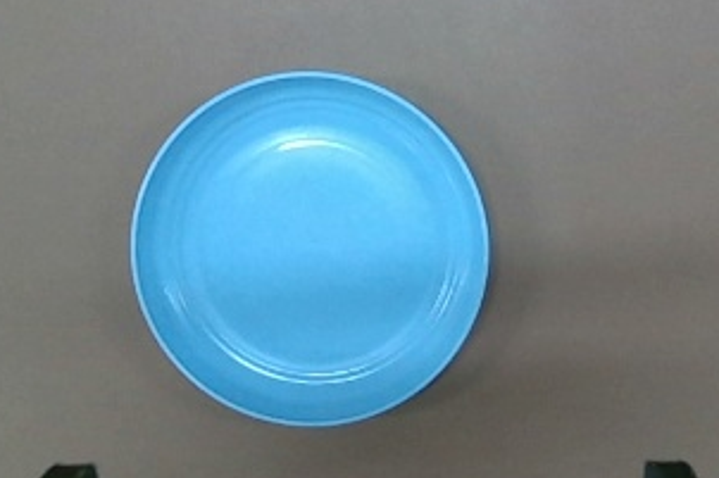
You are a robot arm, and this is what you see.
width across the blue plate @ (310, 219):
19.7 cm
